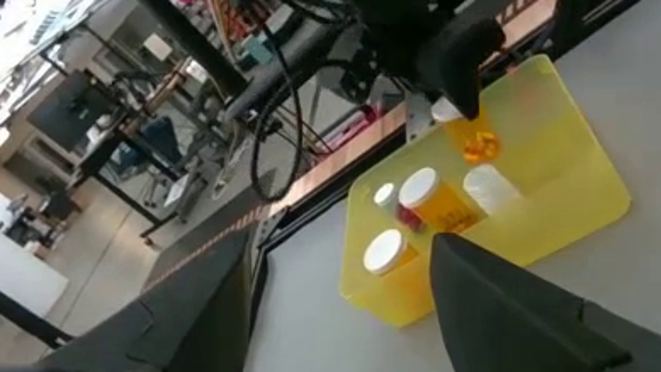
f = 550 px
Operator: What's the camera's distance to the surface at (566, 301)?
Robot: Depth: 7.8 cm.
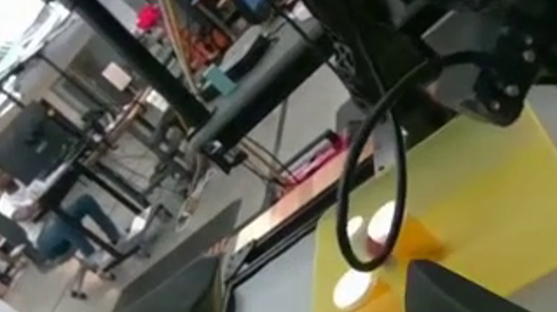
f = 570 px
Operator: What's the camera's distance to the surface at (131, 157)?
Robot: Depth: 468.6 cm.
